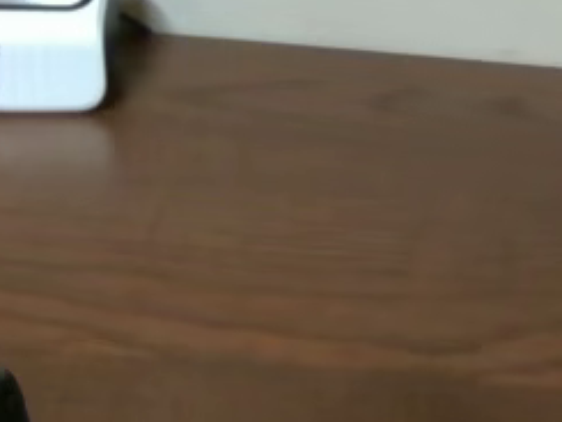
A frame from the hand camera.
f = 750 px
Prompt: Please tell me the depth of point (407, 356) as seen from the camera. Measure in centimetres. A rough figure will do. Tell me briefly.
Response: In camera coordinates, point (407, 356) has a depth of 32 cm.

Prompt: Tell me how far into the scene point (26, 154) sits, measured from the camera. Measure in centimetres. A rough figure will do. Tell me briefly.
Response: From the lens, point (26, 154) is about 47 cm away.

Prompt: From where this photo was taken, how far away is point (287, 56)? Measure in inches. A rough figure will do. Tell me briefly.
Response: Along the camera's viewing axis, point (287, 56) is 23 in out.

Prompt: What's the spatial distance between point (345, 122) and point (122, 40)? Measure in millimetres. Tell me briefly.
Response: A straight line from point (345, 122) to point (122, 40) would be 214 mm long.

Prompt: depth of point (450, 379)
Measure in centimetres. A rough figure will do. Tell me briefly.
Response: The distance from the camera to point (450, 379) is 31 cm.

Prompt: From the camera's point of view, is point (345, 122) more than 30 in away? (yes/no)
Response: No.

